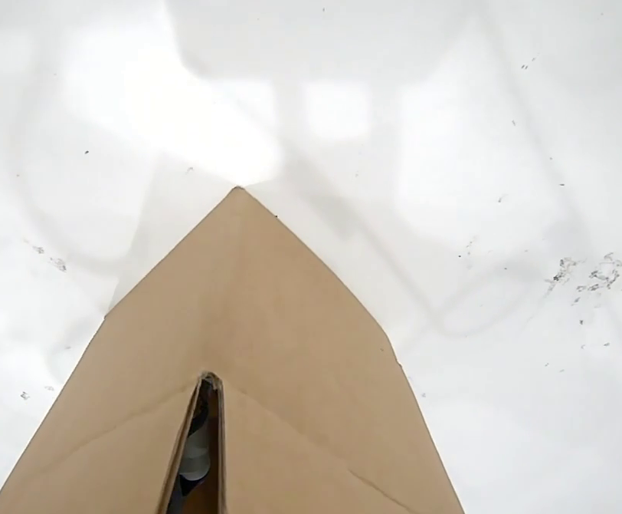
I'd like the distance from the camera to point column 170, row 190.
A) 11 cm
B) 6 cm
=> A
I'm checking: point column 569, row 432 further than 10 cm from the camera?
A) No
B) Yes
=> B
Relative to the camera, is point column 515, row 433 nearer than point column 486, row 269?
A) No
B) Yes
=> A
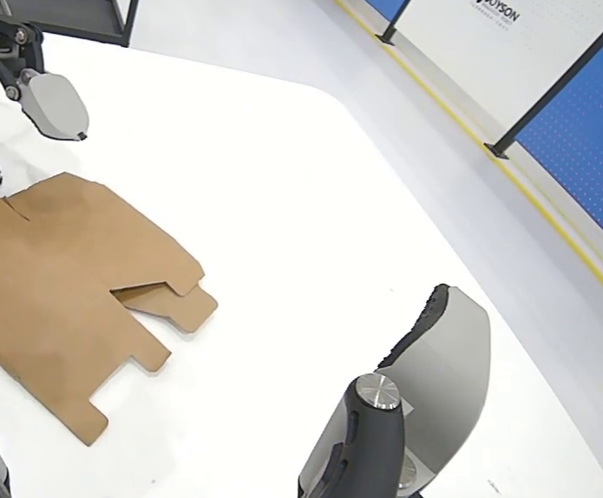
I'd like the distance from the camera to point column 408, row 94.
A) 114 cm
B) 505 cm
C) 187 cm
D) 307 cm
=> D
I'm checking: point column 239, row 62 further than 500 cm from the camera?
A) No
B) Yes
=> A
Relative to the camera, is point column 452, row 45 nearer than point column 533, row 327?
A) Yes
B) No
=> B
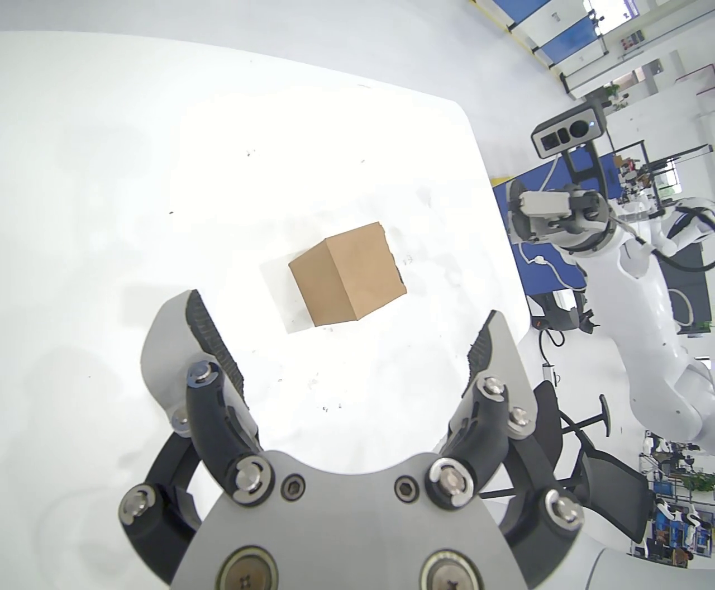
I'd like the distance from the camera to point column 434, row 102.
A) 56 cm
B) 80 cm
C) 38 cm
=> A
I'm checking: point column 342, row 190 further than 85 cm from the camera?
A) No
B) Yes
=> A
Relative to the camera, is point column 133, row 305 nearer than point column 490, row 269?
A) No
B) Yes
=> B
